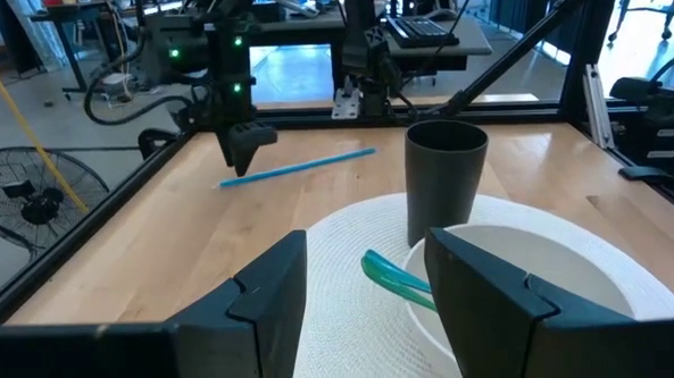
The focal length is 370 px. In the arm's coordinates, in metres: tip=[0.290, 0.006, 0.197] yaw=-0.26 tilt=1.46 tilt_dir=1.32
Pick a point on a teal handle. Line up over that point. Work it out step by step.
Teal handle: at (377, 276)
Where the gripper would land: below the picture
Gap right in the picture ≈ 0.016 m
Gap up in the picture ≈ 0.103 m
Picture right, in the arm's axes = (cos(yaw), sin(yaw)) = (cos(-0.26), sin(-0.26)) = (0.966, -0.257)
Picture up, in the arm's axes = (-sin(yaw), cos(yaw)) = (0.257, 0.966)
Move = gap right · picture right + gap up · picture up = 0.016 · (0.966, -0.257) + 0.103 · (0.257, 0.966) = (0.042, 0.095) m
Target = tip + move = (0.290, 0.006) + (0.042, 0.095) = (0.332, 0.101) m
Length of the move = √(0.042² + 0.095²) = 0.104 m
Already lined up (within 0.02 m)? 0.104 ≥ 0.02, so no
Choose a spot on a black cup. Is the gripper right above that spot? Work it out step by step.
Black cup: at (438, 208)
Where the gripper would land: below the picture
Gap right in the picture ≈ 0.085 m
Gap up in the picture ≈ 0.210 m
Picture right, in the arm's axes = (cos(yaw), sin(yaw)) = (cos(-0.26), sin(-0.26)) = (0.966, -0.257)
Picture up, in the arm's axes = (-sin(yaw), cos(yaw)) = (0.257, 0.966)
Move = gap right · picture right + gap up · picture up = 0.085 · (0.966, -0.257) + 0.210 · (0.257, 0.966) = (0.136, 0.181) m
Target = tip + move = (0.290, 0.006) + (0.136, 0.181) = (0.426, 0.187) m
Length of the move = √(0.136² + 0.181²) = 0.226 m
Lined up (within 0.02 m)? 0.226 ≥ 0.02, so no
